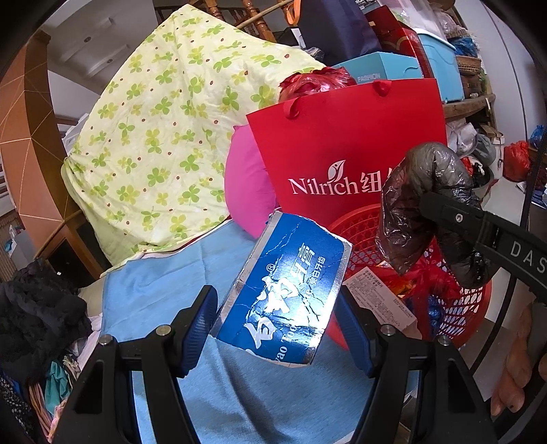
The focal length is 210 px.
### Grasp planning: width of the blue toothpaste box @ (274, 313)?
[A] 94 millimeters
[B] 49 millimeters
[B] 49 millimeters

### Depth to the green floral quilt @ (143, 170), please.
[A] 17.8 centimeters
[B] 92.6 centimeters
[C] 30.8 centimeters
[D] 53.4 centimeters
[B] 92.6 centimeters

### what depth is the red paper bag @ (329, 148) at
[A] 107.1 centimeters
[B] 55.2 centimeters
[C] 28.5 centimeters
[C] 28.5 centimeters

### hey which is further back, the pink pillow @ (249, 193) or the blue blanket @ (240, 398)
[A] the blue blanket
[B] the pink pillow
[B] the pink pillow

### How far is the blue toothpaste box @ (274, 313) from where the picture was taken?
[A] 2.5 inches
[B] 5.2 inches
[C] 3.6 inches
[C] 3.6 inches

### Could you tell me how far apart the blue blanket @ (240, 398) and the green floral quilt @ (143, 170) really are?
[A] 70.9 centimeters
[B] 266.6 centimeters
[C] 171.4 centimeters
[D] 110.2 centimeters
[D] 110.2 centimeters

